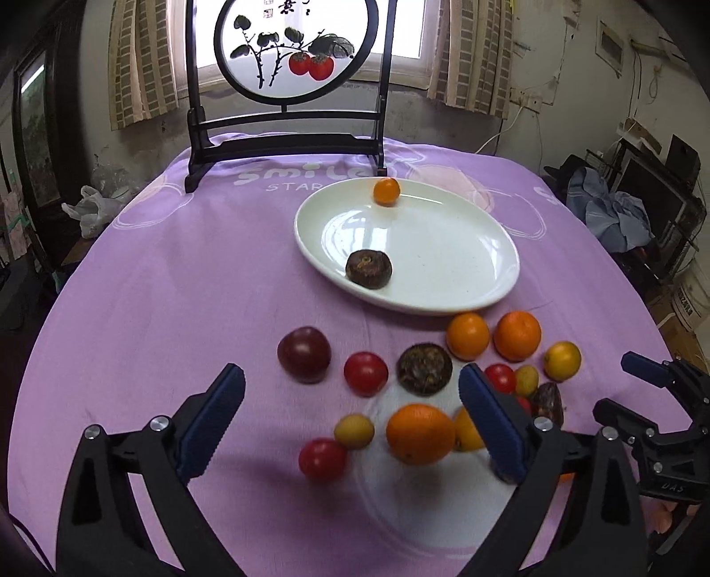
Question: Please tell me the depth of the small orange fruit located at [386, 190] as seen from the camera.
Answer: Approx. 35.0 centimeters

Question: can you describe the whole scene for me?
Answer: a table with a purple cloth has a bunch of small round produce in red, orange, yellow-green and dark brown, with a white plate behind it. dark gripper jaws reach in from the bottom, and a round picture on a black stand sits at the back. behind that there's a window with patterned curtains and a rather cluttered room.

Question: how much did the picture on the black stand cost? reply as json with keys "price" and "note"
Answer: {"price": null, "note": "can't tell the cost from a photo"}

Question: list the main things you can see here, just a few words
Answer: fruit, a plate, a purple tablecloth, a framed picture, curtains, gripper arms

